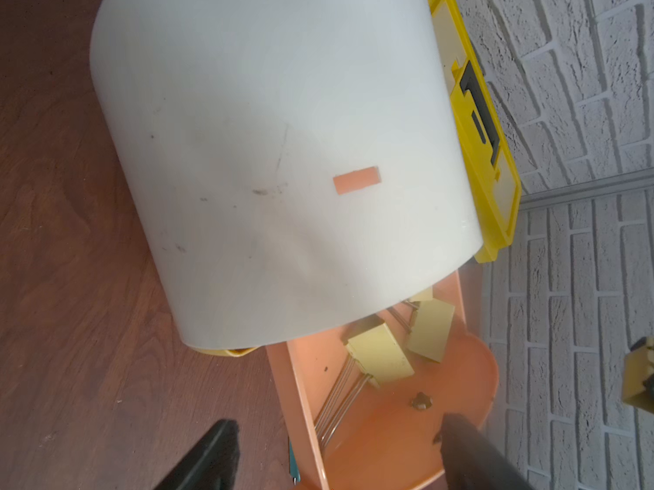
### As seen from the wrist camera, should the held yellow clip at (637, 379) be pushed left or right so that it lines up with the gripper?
left

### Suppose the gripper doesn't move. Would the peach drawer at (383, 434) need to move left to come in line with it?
yep

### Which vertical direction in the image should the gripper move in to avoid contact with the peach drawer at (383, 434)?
up

